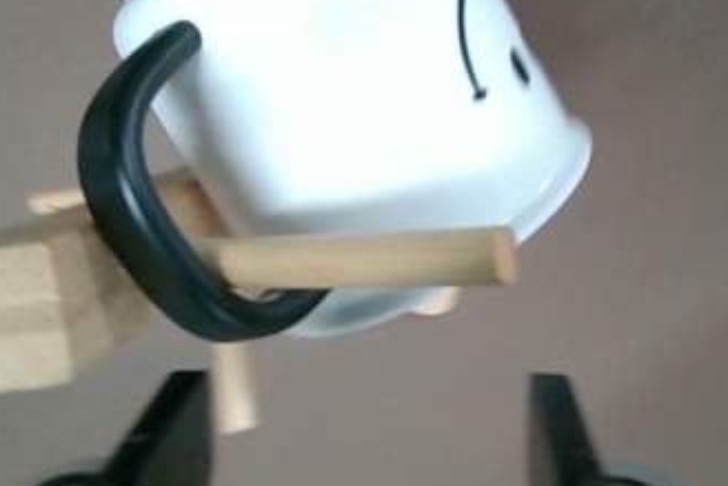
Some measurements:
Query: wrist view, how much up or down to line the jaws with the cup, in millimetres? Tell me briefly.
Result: Should be 65 mm up.
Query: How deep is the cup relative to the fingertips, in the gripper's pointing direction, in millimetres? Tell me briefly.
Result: 39 mm forward.
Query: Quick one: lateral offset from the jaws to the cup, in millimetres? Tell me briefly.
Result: 2 mm left to line up with the cup.
